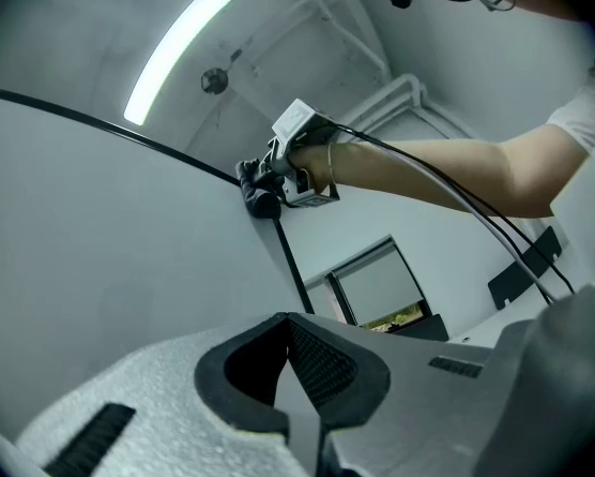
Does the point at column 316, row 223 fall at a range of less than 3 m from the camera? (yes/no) Yes
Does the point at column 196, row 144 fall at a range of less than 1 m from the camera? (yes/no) No
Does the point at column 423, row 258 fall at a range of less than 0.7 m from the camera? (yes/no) No
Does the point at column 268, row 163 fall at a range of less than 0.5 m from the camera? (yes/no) Yes
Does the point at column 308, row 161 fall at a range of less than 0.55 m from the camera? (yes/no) Yes
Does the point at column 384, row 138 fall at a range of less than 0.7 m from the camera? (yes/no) No
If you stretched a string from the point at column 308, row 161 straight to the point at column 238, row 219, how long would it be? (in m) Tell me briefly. Around 0.15 m, point to point.
